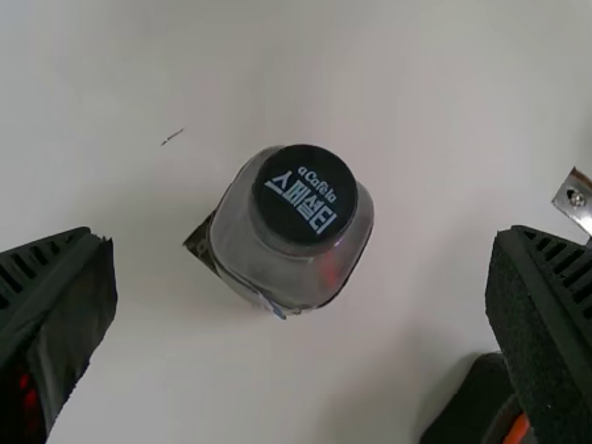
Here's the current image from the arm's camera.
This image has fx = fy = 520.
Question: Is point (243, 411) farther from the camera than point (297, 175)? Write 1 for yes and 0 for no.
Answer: 1

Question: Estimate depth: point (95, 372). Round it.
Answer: Approx. 32 centimeters.

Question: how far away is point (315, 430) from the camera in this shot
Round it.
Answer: Approx. 32 centimeters.

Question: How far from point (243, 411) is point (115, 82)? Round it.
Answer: Approx. 23 centimeters.

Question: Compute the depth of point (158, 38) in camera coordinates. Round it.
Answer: Approx. 37 centimeters.

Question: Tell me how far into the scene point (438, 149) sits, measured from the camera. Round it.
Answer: Approx. 37 centimeters.

